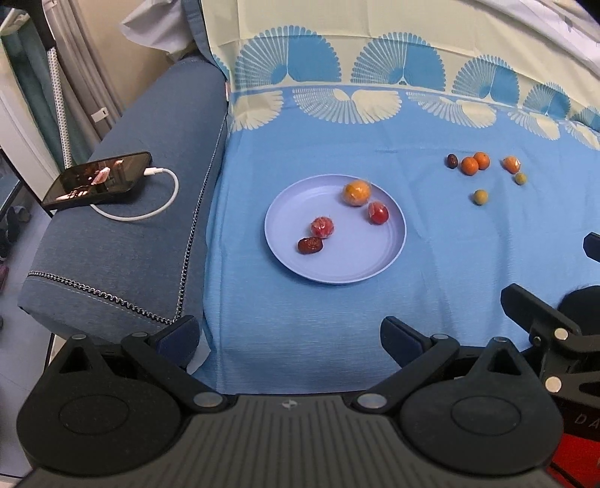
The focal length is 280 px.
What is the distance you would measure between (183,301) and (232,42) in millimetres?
609

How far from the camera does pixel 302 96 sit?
62.9cm

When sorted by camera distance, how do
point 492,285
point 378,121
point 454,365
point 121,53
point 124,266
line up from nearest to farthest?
point 454,365 → point 124,266 → point 492,285 → point 378,121 → point 121,53

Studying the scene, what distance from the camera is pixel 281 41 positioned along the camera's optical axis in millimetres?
535

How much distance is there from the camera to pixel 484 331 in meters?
0.291

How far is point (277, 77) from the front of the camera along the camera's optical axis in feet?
1.970

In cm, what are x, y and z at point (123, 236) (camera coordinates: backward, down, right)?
(-25.7, -1.4, -18.0)

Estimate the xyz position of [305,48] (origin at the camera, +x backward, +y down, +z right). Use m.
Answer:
(-0.552, -0.492, 0.032)

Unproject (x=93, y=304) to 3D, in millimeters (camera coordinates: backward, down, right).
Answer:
(-209, 51, -186)

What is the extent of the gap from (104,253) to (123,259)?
0.022 metres

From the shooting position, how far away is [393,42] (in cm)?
52.9

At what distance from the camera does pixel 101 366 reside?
6.4cm

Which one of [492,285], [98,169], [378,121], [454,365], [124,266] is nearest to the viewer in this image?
[454,365]

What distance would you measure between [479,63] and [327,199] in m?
0.664

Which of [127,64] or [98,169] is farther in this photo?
[127,64]

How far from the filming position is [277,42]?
536 mm

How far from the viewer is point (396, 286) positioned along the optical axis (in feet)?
1.127

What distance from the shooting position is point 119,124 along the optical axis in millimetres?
382

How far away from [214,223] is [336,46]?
0.530 m

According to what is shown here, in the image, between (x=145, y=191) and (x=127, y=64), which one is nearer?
(x=145, y=191)

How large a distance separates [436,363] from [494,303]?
1.095ft

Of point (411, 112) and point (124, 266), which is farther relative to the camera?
point (411, 112)

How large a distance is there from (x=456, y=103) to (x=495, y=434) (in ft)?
2.695
